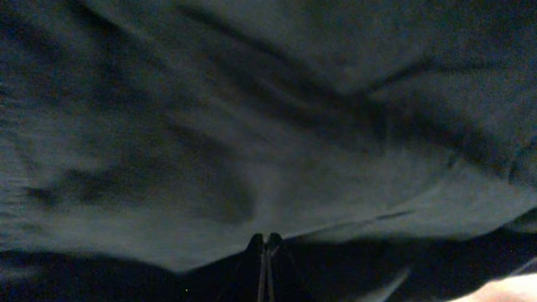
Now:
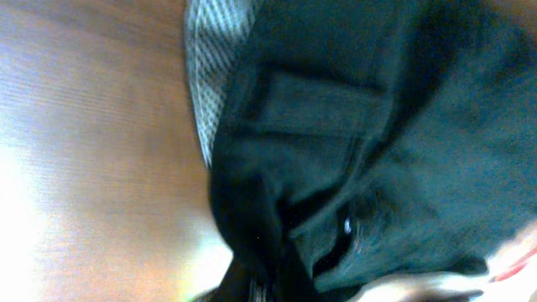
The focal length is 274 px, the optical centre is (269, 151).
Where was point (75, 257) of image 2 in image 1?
out of view
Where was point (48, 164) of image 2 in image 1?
out of view
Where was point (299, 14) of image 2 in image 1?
out of view
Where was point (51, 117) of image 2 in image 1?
out of view
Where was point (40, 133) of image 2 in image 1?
out of view
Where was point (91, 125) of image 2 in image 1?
out of view
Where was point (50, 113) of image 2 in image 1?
out of view
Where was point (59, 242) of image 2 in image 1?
out of view
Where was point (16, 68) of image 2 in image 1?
out of view
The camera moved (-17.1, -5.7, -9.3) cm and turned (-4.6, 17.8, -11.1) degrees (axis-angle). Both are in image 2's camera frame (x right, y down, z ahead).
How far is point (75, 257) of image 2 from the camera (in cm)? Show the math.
Match in image 1: out of view, so can't triangulate
Estimated depth ~ 13.7 cm
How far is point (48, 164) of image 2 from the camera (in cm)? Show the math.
Match in image 1: out of view, so can't triangulate
Estimated depth ~ 10.5 cm
